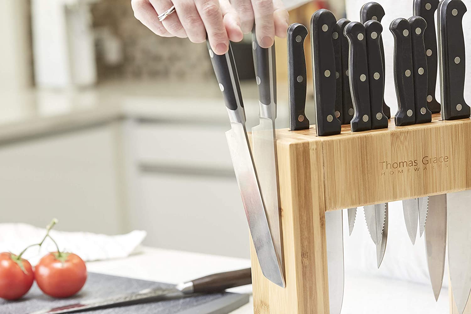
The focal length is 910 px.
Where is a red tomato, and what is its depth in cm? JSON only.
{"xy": [61, 274], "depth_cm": 102.8}
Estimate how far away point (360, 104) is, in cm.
82.6
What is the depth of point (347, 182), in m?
0.812
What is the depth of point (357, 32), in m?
0.811
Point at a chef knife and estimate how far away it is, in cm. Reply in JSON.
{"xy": [245, 166], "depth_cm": 83.7}
